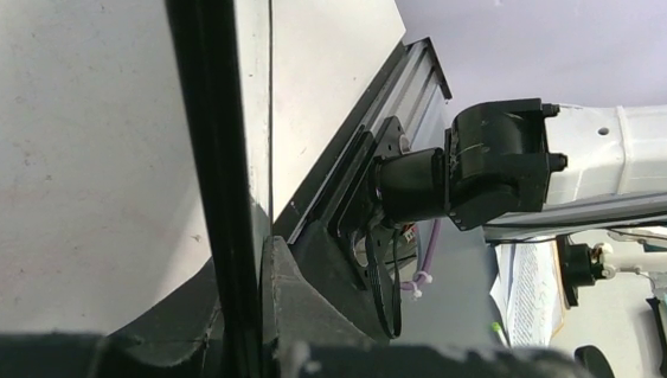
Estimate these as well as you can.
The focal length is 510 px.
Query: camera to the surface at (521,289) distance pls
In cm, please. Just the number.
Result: 86.3
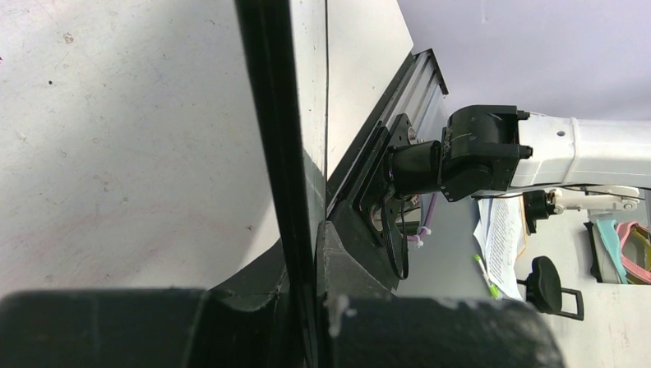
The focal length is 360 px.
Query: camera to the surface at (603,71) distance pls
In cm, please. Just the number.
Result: 55.0
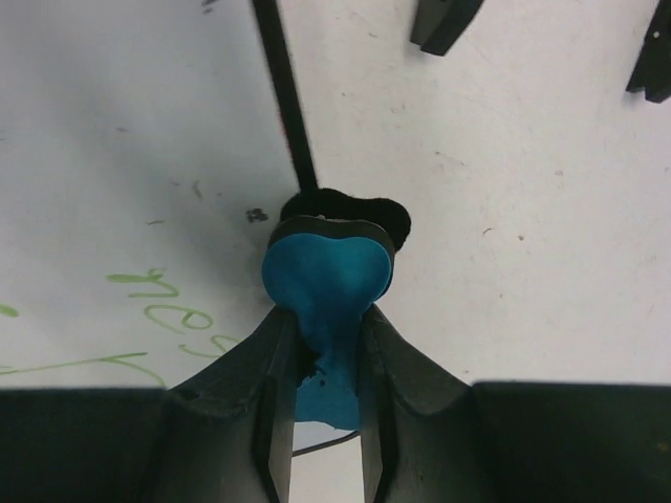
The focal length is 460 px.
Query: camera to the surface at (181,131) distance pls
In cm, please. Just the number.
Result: 10.9
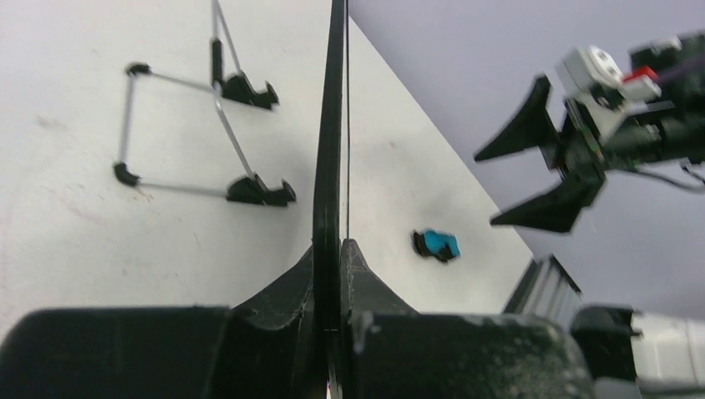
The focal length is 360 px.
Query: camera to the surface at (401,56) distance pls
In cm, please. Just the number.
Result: 78.9
